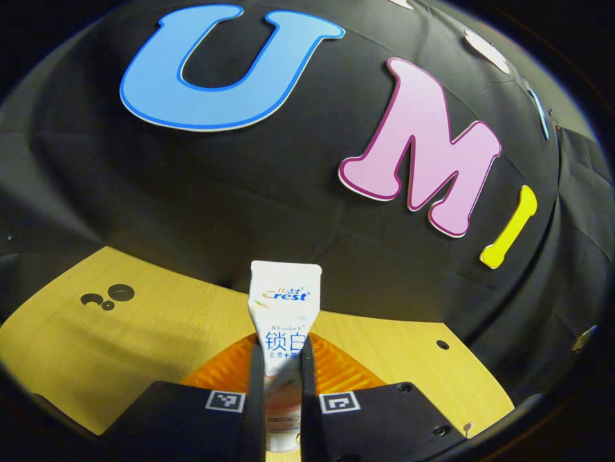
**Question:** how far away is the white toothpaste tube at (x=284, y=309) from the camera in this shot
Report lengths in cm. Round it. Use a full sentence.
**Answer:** Along the camera's viewing axis, the white toothpaste tube at (x=284, y=309) is 12 centimetres out.

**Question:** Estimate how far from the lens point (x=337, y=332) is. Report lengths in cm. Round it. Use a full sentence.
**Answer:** The camera sees point (x=337, y=332) at a depth of 44 centimetres.

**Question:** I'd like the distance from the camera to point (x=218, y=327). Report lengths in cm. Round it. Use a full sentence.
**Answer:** As far as I can tell, point (x=218, y=327) is 34 centimetres from the camera.

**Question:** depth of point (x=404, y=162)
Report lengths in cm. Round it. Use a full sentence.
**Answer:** The depth of point (x=404, y=162) is 32 centimetres.

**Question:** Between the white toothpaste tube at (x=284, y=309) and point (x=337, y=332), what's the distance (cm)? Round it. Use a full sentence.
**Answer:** The distance from the white toothpaste tube at (x=284, y=309) to point (x=337, y=332) is 39 centimetres.

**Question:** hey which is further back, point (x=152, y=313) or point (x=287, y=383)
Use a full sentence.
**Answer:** In this photo, of point (x=152, y=313) and point (x=287, y=383), the more distant one is point (x=152, y=313).

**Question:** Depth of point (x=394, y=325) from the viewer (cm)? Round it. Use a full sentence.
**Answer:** Point (x=394, y=325) is at a depth of 53 centimetres.

